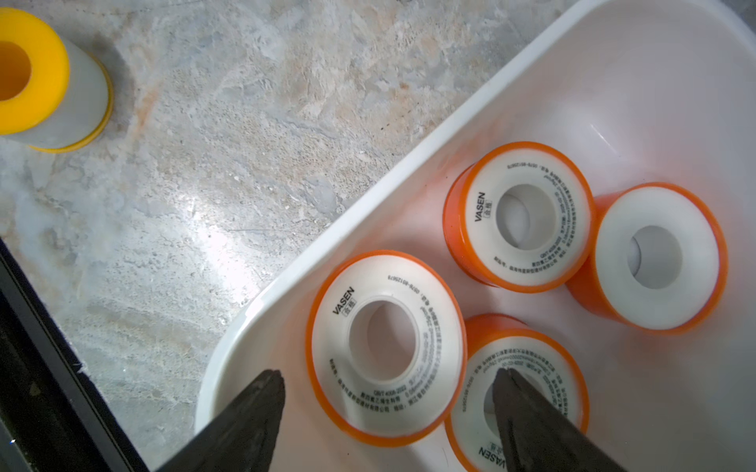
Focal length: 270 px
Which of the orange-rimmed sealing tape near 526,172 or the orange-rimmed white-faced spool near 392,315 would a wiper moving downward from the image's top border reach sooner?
the orange-rimmed sealing tape
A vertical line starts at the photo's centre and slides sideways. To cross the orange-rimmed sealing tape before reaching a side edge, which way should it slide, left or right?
right
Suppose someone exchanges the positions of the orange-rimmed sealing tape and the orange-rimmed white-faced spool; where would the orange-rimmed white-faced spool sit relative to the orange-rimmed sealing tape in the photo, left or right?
right
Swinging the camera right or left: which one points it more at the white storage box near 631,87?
right
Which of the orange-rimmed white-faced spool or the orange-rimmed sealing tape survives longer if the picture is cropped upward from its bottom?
the orange-rimmed sealing tape
